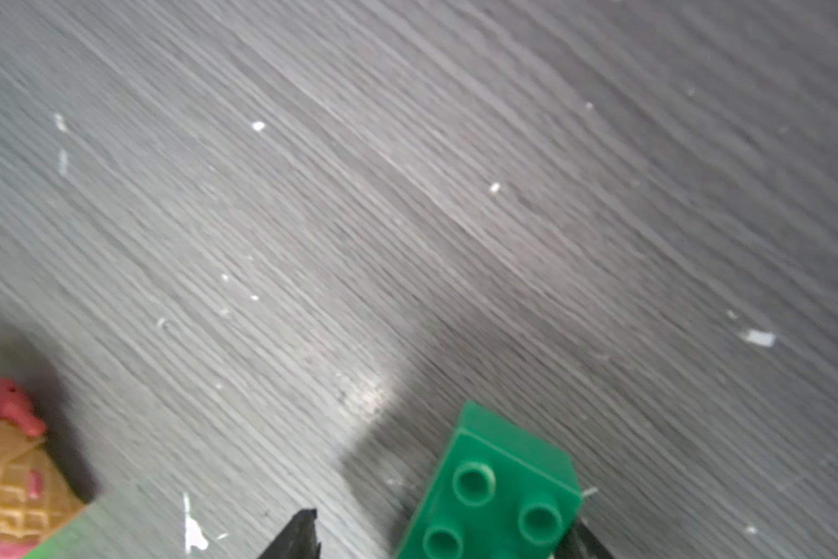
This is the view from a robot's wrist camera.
what's the in-plane offset to the green lego brick from the tool tip's line
=> right: 1.3 cm; up: 1.7 cm
Looking at this photo, what's the depth of the green lego brick?
A) 29.6 cm B) 4.2 cm C) 15.5 cm D) 8.1 cm
=> D) 8.1 cm
